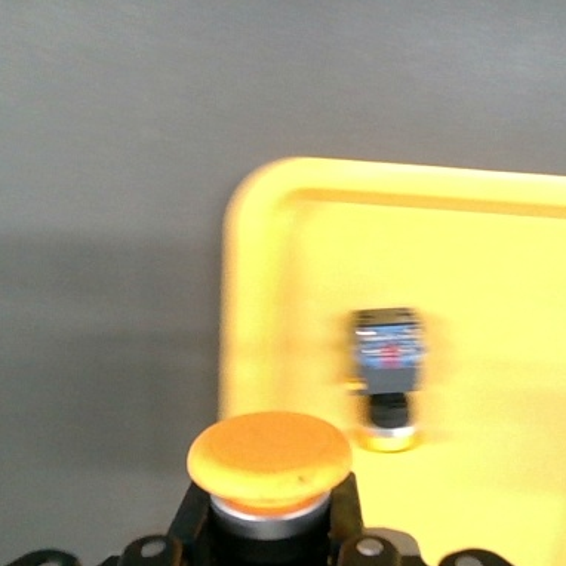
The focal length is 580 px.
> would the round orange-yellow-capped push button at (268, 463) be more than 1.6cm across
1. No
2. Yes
2
